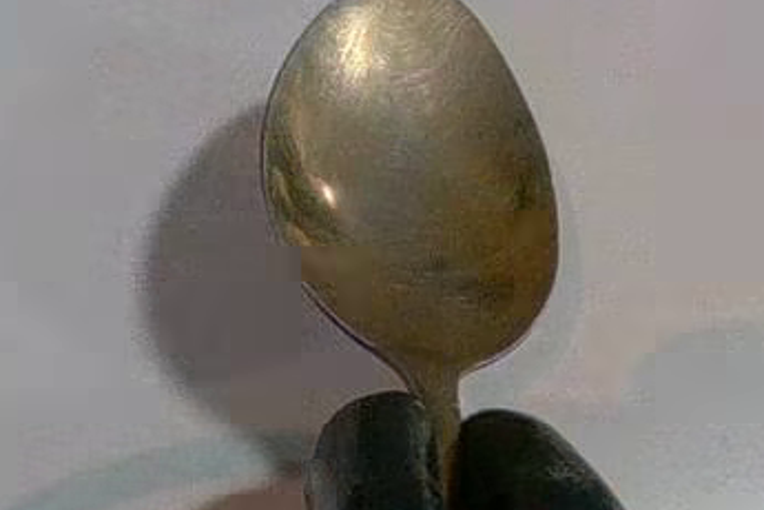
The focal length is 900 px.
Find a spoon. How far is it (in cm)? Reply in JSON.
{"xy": [415, 167], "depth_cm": 12.0}
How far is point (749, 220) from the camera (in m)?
0.14
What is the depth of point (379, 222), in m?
0.12
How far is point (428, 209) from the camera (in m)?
0.12
